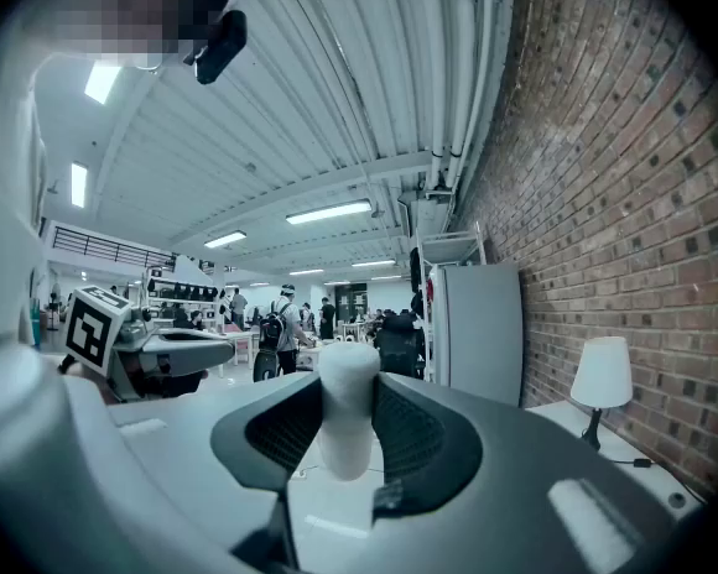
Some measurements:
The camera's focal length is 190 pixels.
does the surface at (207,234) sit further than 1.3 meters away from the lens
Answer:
yes
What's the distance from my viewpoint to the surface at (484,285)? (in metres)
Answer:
1.04 meters
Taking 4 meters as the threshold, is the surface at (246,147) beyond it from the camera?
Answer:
no
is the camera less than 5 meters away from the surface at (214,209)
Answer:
yes
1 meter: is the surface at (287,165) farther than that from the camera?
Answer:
yes
